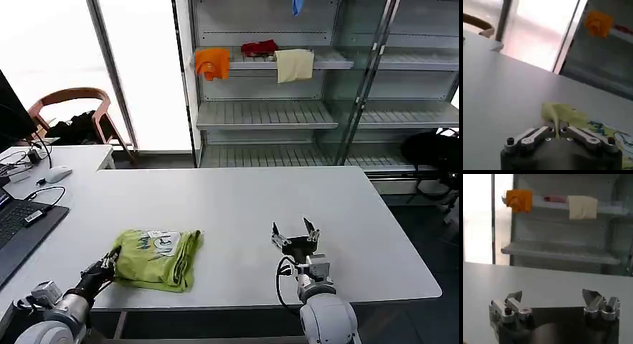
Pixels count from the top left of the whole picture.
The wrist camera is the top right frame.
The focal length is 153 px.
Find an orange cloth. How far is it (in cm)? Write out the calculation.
Location: (599, 23)
Edges: (585, 18), (610, 29)
Span in pixels = √((610 − 585)² + (29 − 18)²) = 27 px
Actual span ≈ 18.6 cm
Distance from the camera = focal length × actual span ÷ span in pixels = 153 × 18.6 ÷ 27 = 105.4 cm
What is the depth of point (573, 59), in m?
1.505
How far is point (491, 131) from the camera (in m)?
0.231
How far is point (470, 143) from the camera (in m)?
0.200
